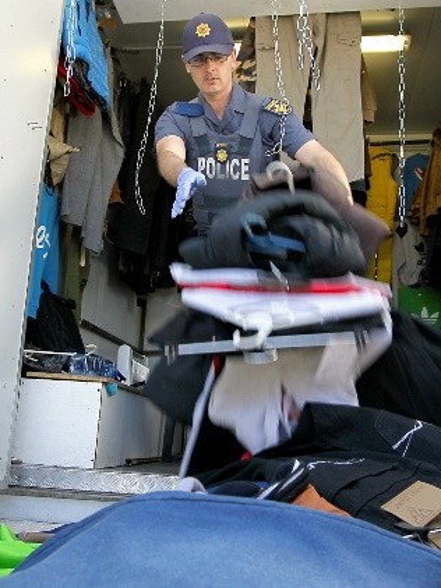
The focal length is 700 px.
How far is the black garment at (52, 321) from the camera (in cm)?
324.2
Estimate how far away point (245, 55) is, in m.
3.574
